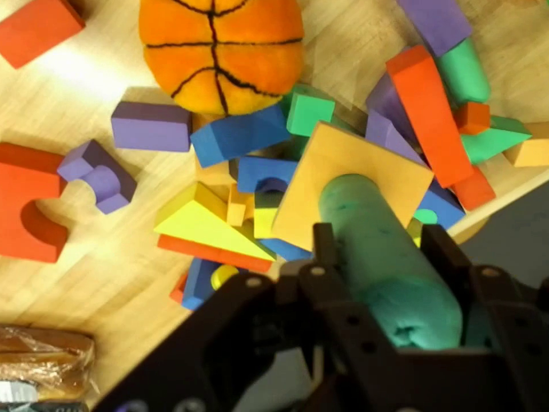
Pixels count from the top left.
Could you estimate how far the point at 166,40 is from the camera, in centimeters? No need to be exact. About 33cm.
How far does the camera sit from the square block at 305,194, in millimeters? About 229mm.
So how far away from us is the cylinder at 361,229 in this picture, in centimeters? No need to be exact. About 16cm.
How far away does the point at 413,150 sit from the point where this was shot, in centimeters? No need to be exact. About 42cm.
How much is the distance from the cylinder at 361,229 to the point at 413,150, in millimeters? About 293mm.
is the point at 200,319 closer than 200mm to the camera Yes.
